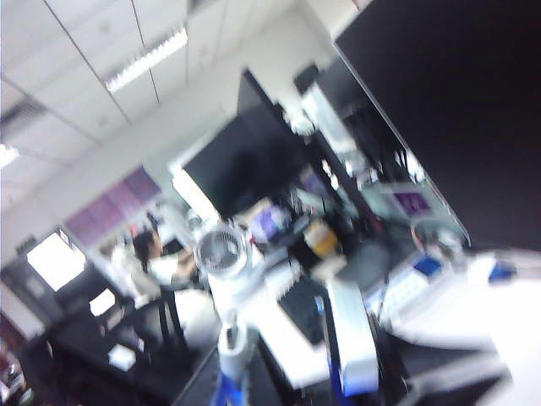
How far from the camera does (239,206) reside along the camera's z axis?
62.52 inches

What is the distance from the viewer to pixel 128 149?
5.05 m

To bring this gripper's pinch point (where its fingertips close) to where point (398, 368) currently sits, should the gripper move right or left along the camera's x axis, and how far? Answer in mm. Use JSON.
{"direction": "right", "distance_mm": 104}

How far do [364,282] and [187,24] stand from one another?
11.833 feet

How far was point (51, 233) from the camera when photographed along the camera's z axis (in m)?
4.81

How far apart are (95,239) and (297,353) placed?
4649 millimetres

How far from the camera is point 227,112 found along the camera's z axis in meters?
5.21

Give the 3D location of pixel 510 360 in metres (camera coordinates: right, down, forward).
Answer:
(0.326, 0.221, 0.535)

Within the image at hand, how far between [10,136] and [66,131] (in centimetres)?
64.0

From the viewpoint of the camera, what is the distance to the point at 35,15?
2.46 metres

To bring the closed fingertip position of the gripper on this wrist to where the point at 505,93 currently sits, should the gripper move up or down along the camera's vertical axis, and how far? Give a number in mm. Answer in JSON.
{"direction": "up", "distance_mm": 123}

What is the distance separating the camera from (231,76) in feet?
17.00

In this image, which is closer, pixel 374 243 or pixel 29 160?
pixel 374 243

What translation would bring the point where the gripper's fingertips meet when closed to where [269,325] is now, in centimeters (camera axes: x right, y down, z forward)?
(-1.0, 34.1, 108.2)

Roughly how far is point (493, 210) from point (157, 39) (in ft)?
12.76

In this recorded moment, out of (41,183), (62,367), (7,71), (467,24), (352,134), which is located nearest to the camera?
(467,24)

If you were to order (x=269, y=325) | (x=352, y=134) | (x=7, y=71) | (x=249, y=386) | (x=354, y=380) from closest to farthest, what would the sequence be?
(x=249, y=386)
(x=354, y=380)
(x=352, y=134)
(x=269, y=325)
(x=7, y=71)

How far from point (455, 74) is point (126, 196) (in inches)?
201.52

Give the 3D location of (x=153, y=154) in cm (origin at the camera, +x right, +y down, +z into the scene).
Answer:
(-161.6, -62.8, 510.0)

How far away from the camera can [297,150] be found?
0.78 m

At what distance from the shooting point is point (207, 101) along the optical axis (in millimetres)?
5181

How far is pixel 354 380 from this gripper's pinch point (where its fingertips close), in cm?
16.8

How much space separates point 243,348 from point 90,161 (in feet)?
17.79

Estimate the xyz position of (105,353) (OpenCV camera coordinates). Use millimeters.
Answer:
(-194, 173, 440)

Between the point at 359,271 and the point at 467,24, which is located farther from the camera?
the point at 359,271

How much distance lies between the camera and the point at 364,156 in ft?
3.54

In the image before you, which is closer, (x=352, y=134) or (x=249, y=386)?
(x=249, y=386)
